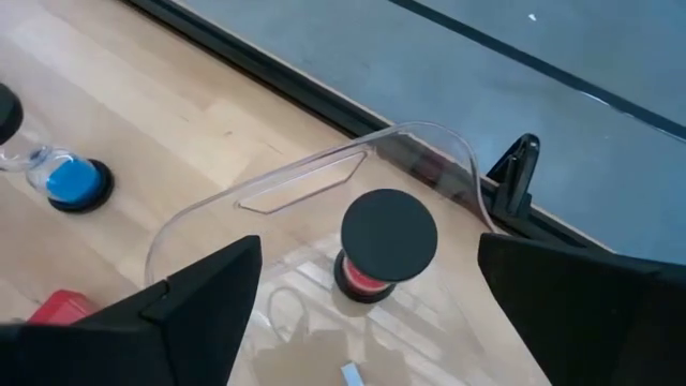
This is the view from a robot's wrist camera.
Q: From the tips of the fingers, how far forward along the approach axis is the red sand timer @ (382, 249)? Tell me briefly.
A: Approx. 4.8 cm.
Q: How far are the pincers' tips from the tray @ (214, 214)? Tell me briefly.
A: It measures 19.6 cm.
Q: Need the left-right offset of the red sand timer @ (382, 249) wrt the fingertips. Tell me briefly.
A: Close to 0.8 cm right.
